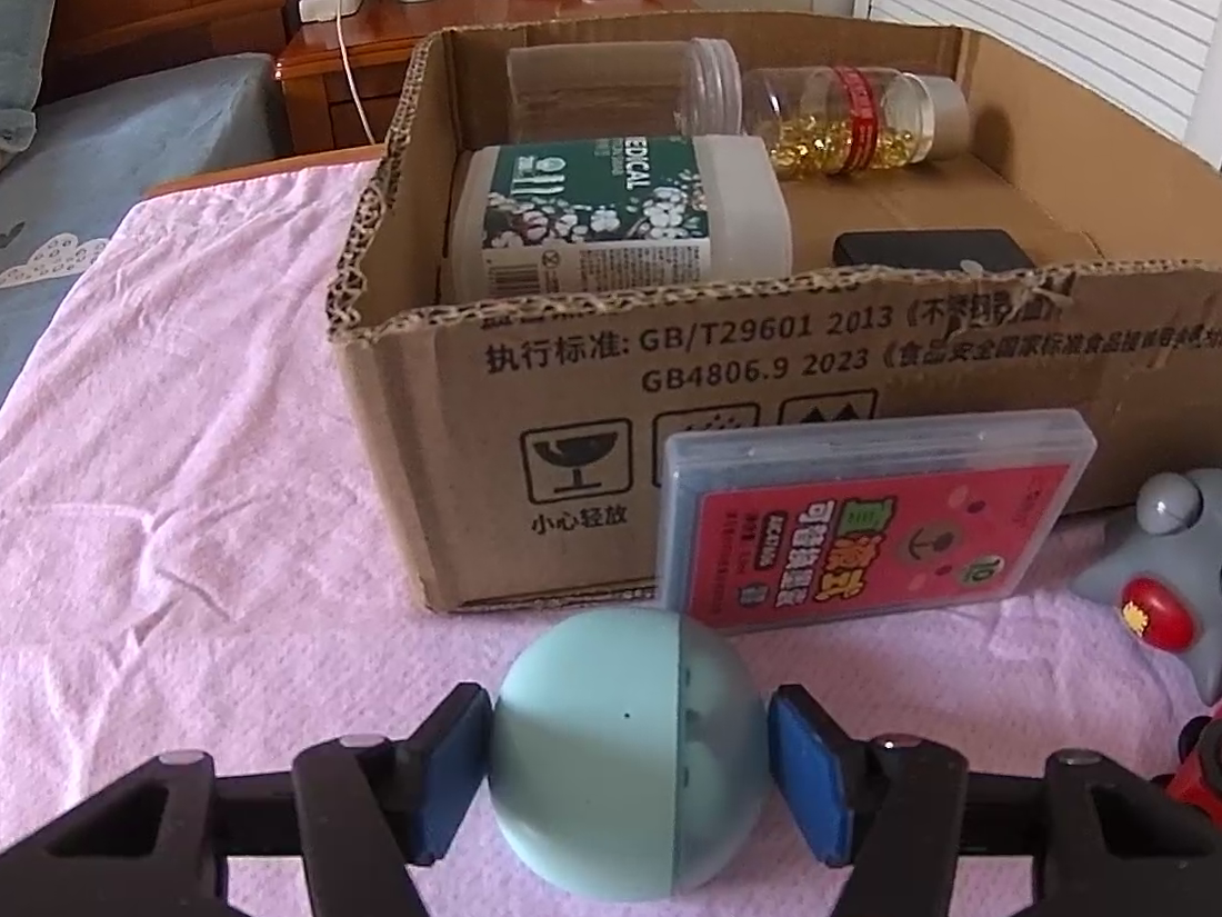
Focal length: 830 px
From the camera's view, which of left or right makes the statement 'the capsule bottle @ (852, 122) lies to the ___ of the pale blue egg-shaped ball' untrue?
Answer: left
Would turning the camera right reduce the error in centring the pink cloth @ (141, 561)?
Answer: no
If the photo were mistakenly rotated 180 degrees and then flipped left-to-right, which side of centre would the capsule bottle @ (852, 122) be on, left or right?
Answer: right
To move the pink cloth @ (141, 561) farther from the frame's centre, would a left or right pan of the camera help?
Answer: right
